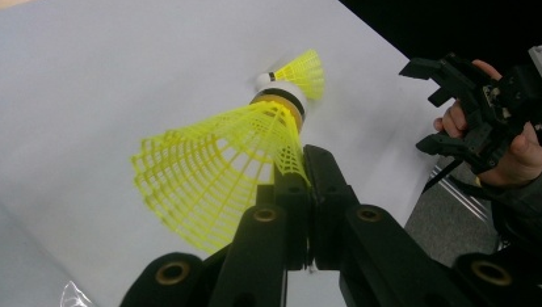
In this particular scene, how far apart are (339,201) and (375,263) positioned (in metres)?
0.025

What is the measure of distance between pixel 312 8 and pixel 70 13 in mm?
353

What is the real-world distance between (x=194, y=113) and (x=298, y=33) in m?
0.227

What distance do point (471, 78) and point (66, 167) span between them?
435 millimetres

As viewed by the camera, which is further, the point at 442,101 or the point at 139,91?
the point at 442,101

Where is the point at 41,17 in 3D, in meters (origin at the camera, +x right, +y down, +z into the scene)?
(-0.258, -0.153, 0.319)

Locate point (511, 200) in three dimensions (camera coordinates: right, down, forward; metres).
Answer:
(0.297, 0.058, 0.347)

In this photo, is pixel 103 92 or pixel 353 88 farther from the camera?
pixel 353 88

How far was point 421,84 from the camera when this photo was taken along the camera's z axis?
0.486 m

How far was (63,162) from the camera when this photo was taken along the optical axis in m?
0.266

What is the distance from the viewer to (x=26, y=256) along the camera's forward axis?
0.226 meters

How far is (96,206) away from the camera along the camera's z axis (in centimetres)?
25.9

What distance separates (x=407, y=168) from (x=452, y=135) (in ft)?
0.258

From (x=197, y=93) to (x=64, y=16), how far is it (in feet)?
0.576

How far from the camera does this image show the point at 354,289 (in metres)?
0.067

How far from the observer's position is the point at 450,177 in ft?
4.552

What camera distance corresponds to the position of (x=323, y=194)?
79 millimetres

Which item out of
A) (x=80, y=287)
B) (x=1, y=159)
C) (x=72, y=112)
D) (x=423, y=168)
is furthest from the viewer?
(x=423, y=168)

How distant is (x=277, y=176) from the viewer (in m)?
0.093

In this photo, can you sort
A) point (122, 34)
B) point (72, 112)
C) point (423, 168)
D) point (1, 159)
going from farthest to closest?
point (423, 168) → point (122, 34) → point (72, 112) → point (1, 159)

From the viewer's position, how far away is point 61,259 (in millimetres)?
234

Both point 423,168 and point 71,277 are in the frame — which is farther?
point 423,168

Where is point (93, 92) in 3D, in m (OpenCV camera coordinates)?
(-0.189, -0.065, 0.303)
